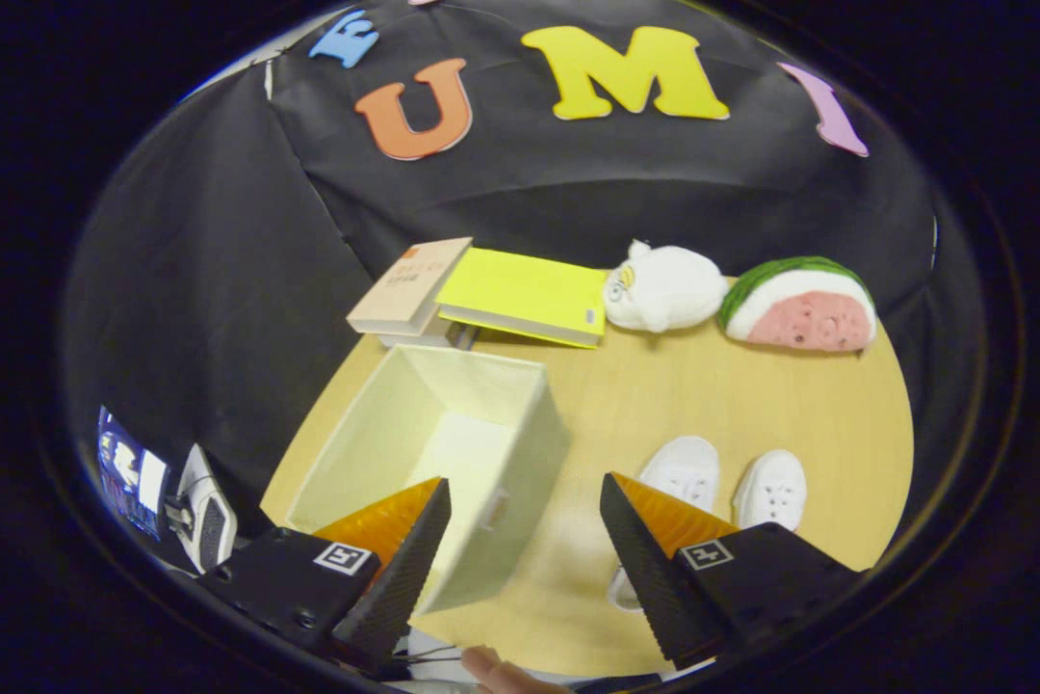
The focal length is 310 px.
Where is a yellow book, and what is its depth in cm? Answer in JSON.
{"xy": [522, 295], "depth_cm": 45.8}
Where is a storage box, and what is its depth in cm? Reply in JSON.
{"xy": [450, 415], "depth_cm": 42.3}
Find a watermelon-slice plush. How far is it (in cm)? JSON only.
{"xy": [783, 309], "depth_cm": 32.4}
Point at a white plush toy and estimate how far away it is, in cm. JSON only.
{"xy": [663, 290], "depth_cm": 38.7}
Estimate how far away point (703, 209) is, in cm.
48.5
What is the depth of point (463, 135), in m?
0.468
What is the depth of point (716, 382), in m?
0.377
